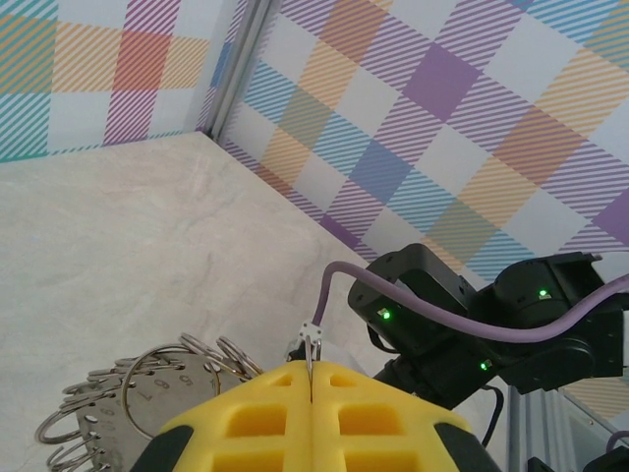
In terms of distance from the camera, by what margin does the spot at pixel [314, 164] exceed the spot at pixel [143, 84]? Use a full sentence.
The depth gap between the spot at pixel [143, 84] and the farther spot at pixel [314, 164] is 157 mm.
Give me the depth of the spot at pixel [39, 106]. Use a full sentence.
The estimated depth of the spot at pixel [39, 106] from the camera is 479 mm.
Depth check: which is nearer the camera, the spot at pixel [479, 353] or the spot at pixel [142, 224]? Use a full sentence.
The spot at pixel [479, 353] and the spot at pixel [142, 224] differ in depth, and the closer of them is the spot at pixel [479, 353].
What's the depth of the spot at pixel [86, 28] in this frame? Use a full sentence.
The distance between the lens and the spot at pixel [86, 28] is 467 mm.
